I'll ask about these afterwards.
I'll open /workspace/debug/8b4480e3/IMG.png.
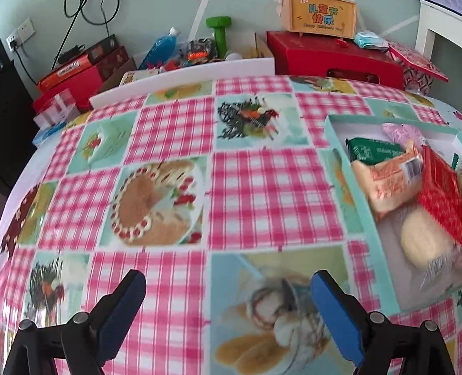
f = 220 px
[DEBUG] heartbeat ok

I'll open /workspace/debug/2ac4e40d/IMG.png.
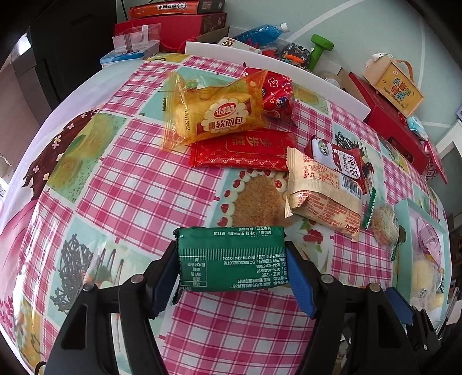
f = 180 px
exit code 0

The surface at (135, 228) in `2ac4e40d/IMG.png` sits 5.0 inches from the camera.
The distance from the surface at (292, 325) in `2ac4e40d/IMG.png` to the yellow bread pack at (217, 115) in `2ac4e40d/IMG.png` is 7.2 inches.
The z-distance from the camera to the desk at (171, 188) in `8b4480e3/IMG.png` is 9.2 inches.
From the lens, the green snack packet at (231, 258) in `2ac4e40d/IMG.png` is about 4.0 inches away.
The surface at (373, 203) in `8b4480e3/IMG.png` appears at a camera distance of 6.4 inches.
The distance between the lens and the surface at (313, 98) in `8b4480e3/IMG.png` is 12.3 inches.
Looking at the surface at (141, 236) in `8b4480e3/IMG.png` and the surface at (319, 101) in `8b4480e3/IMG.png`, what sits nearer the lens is the surface at (141, 236) in `8b4480e3/IMG.png`.
